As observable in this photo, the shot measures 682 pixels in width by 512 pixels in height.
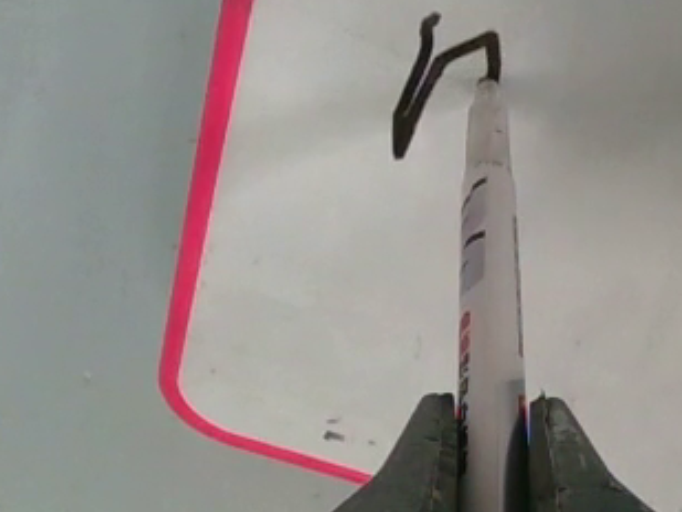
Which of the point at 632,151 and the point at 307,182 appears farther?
the point at 307,182

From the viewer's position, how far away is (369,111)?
20.3cm

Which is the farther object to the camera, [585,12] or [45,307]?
[45,307]

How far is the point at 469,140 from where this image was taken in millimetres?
183

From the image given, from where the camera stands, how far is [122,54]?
12.90 inches

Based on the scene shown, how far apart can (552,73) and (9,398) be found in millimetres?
214

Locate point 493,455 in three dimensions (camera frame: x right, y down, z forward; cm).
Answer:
(1.9, 2.5, 11.8)

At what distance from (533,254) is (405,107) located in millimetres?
48

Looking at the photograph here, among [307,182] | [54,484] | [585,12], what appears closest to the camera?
[585,12]

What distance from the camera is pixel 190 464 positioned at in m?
0.319

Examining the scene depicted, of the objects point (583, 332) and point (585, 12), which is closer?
point (585, 12)

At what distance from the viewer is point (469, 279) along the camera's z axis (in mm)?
154

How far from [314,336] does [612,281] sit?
0.081 m

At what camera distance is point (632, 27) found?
0.176 m

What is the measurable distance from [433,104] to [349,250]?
0.157 ft

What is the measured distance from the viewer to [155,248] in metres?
0.324

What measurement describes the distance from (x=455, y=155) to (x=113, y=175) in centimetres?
15.4

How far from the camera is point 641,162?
195 millimetres

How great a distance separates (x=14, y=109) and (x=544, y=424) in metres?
0.251

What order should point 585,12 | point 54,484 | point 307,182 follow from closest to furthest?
1. point 585,12
2. point 307,182
3. point 54,484

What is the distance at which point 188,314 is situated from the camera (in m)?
0.260

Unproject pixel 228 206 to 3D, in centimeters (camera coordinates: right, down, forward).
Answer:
(-2.5, -1.1, 23.1)

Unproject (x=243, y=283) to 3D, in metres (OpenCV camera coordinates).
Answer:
(-0.023, 0.007, 0.248)
